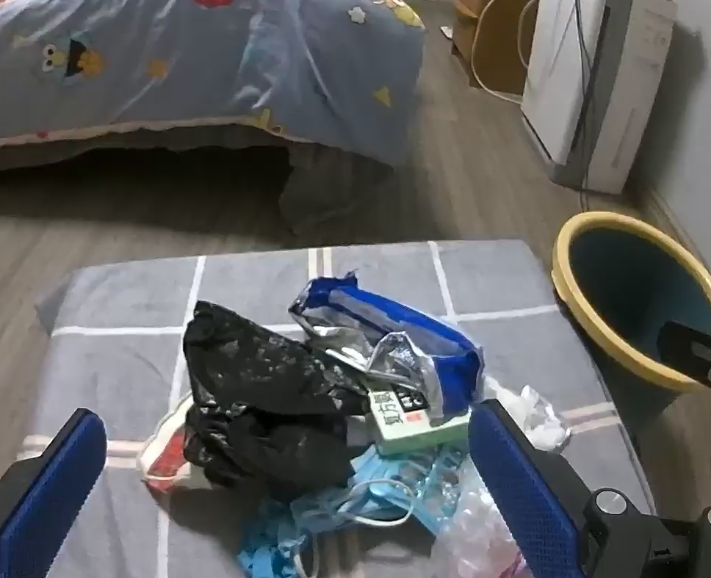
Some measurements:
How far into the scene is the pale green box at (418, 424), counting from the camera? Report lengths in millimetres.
Approx. 291 millimetres
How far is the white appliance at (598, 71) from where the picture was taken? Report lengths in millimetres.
Approx. 859 millimetres
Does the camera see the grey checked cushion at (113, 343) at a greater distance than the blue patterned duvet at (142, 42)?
No
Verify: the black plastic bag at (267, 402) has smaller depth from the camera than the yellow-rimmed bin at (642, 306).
Yes
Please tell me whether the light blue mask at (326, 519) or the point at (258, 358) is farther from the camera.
The point at (258, 358)
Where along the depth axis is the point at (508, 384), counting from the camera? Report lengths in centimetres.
Approx. 37.4 centimetres
